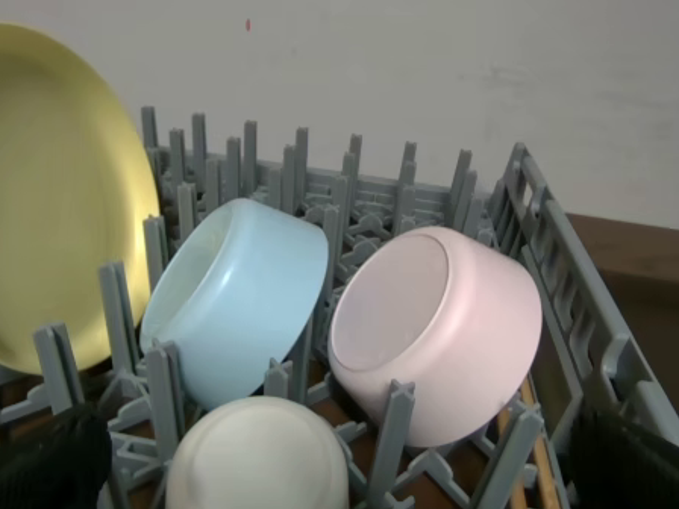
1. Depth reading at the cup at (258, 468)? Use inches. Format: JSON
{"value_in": 6.0}
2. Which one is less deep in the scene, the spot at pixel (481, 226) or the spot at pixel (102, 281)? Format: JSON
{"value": "spot at pixel (102, 281)"}
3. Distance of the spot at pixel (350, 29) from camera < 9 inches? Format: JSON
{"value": false}
